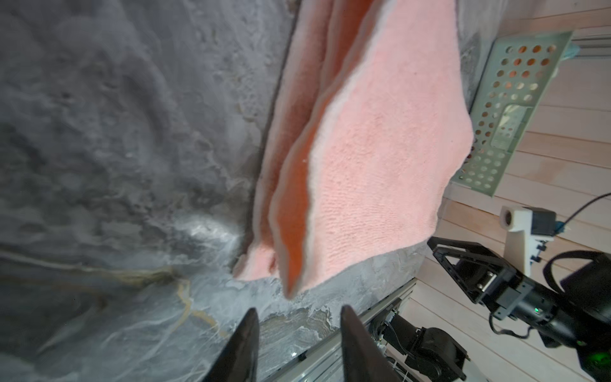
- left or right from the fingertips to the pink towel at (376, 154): right
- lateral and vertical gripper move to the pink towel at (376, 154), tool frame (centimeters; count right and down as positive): 4.8, -5.1
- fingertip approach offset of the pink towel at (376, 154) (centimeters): 6.4
